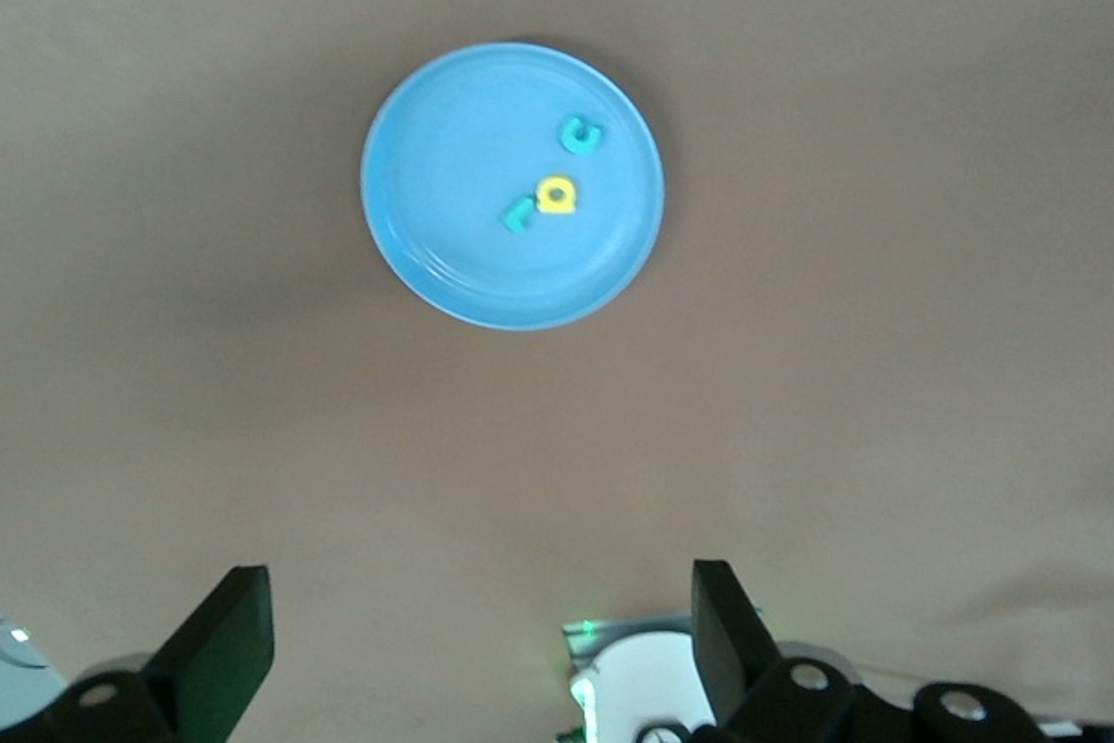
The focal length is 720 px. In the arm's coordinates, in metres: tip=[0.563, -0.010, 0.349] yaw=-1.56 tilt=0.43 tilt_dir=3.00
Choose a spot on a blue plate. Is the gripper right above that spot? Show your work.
Blue plate: pixel (466, 137)
Where the gripper would land: (549, 140)
Error right in the image ≈ -0.055 m
Error up in the image ≈ 0.003 m
Image right, in the arm's axes = (cos(yaw), sin(yaw)) = (cos(-1.56), sin(-1.56)) = (0.011, -1.000)
Image up, in the arm's axes = (-sin(yaw), cos(yaw)) = (1.000, 0.011)
Move = error right × image right + error up × image up = -0.055 × (0.011, -1.000) + 0.003 × (1.000, 0.011) = (0.002, 0.055) m
Goal = tip + move = (0.563, -0.010) + (0.002, 0.055) = (0.565, 0.045) m
Distance to move = √(0.002² + 0.055²) = 0.055 m
Lined up (within 0.02 m)? 0.055 ≥ 0.02, so no
